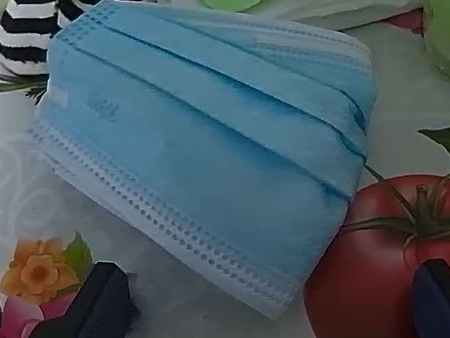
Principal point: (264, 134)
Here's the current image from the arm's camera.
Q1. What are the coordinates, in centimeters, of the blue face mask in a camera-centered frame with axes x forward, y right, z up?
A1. (11.2, -1.2, 0.3)

